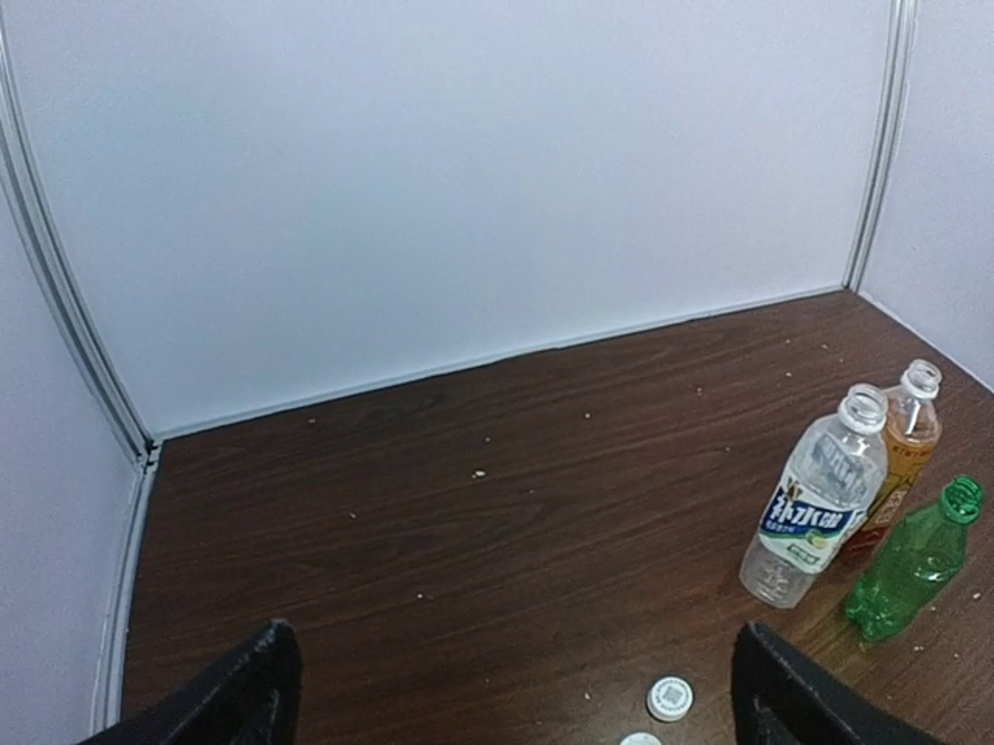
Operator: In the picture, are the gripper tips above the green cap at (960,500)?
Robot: No.
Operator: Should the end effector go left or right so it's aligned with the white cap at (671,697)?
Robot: Right, I think.
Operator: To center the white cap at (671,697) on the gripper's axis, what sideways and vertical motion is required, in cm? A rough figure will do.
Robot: Aligning the claw with the white cap at (671,697) in the tool frame takes 11 centimeters to the right and 23 centimeters down.
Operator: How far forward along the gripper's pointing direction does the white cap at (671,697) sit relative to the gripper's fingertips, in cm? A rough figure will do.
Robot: Looks like 13 centimeters.
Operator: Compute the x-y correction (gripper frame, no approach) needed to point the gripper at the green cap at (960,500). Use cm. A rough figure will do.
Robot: Aligning the claw with the green cap at (960,500) in the tool frame takes 29 centimeters to the right and 8 centimeters down.
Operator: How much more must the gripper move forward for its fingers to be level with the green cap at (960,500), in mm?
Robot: That'd be 135 millimeters.
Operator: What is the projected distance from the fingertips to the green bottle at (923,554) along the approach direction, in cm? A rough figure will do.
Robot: Estimated 14 centimeters.
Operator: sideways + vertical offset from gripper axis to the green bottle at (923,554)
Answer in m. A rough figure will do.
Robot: Go 0.28 meters to the right and 0.13 meters down.
